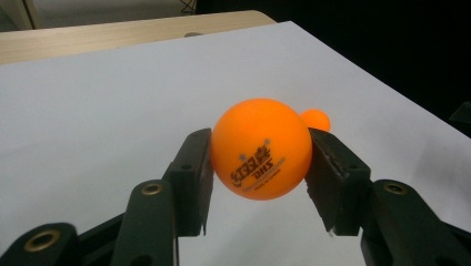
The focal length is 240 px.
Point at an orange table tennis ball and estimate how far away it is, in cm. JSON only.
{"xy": [260, 137], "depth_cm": 6.9}
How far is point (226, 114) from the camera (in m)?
0.080
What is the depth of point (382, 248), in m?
0.063
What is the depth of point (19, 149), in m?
0.197
